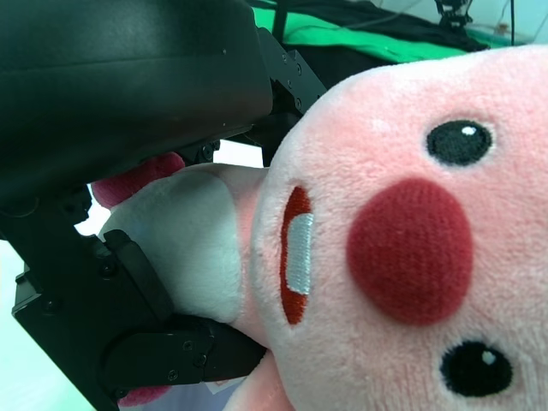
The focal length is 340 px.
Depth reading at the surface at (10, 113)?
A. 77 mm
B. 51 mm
B
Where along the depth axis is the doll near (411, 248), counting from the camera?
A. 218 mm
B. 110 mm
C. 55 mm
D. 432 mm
C
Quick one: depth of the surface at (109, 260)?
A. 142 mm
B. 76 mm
B
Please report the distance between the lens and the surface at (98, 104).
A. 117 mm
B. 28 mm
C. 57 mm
C
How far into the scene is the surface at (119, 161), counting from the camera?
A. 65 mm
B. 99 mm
A
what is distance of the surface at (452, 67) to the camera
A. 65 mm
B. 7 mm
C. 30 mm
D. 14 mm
A
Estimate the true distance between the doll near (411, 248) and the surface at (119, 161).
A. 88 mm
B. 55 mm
B
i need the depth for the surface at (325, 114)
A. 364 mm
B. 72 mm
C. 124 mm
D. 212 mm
B
